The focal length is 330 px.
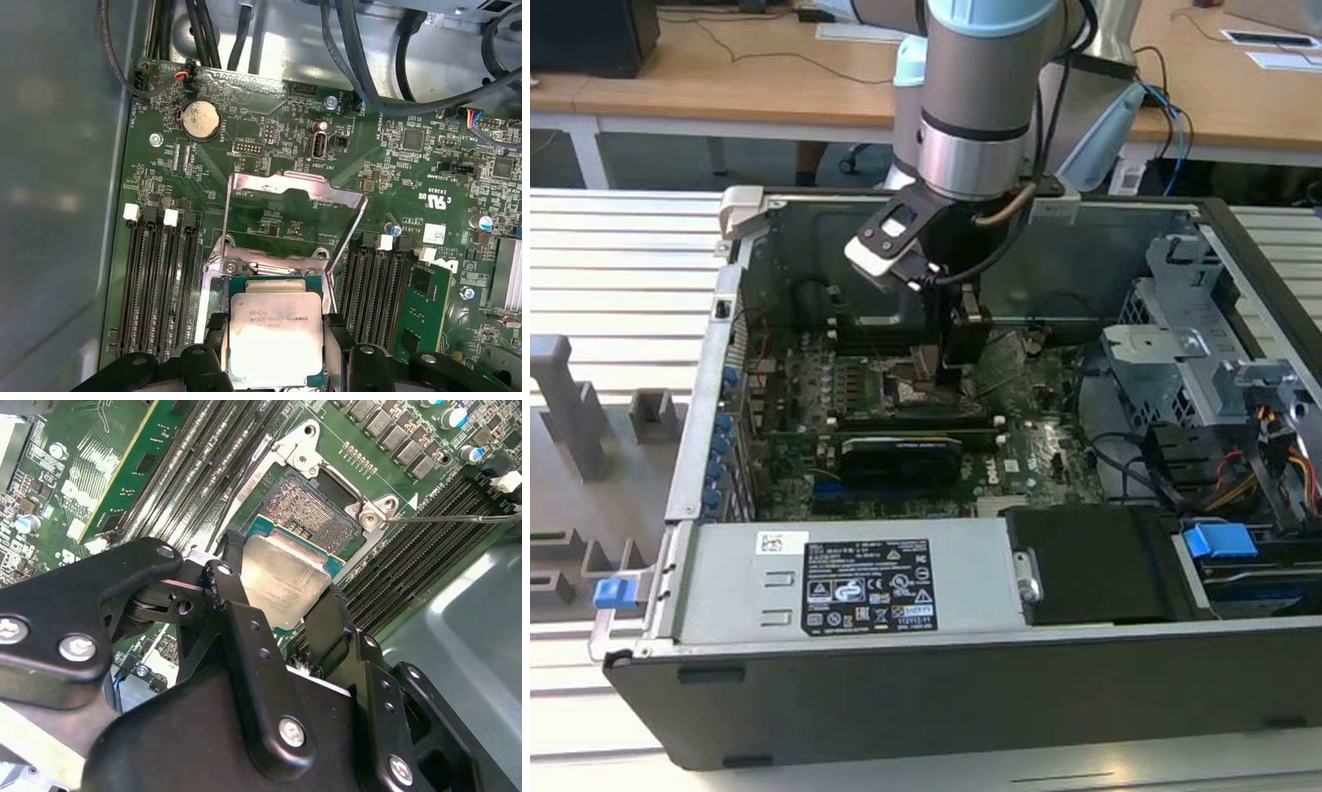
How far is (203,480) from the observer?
0.535 ft

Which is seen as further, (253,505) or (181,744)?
(253,505)

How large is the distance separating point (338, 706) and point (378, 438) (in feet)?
0.429

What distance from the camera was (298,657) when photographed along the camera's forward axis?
0.202 metres

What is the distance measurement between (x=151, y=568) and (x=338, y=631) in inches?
2.91

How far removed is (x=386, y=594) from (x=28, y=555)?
210 millimetres

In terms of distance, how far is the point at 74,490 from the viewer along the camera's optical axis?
0.552ft

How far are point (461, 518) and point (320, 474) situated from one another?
0.222 feet

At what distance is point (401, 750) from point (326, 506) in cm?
12.5

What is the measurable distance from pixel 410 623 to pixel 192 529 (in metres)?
0.142

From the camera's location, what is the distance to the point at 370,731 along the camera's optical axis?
0.074 m

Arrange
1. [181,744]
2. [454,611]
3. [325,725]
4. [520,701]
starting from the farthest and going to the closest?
[454,611] → [520,701] → [325,725] → [181,744]

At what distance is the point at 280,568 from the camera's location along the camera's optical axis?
14.0cm

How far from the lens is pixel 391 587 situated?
190 mm

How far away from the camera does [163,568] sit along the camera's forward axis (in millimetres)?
97

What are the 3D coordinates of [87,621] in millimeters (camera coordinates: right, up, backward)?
(-35, -5, -65)

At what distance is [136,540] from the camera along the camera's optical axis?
0.100m

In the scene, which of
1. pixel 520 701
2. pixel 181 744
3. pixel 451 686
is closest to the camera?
pixel 181 744

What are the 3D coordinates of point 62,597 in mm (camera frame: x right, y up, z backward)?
(-41, -1, -68)

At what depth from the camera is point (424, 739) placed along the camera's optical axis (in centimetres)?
9.7

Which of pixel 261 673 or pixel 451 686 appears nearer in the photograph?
pixel 261 673

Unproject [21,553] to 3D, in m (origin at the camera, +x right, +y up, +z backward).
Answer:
(-0.138, 0.023, -0.185)

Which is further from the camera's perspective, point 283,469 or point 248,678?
point 283,469
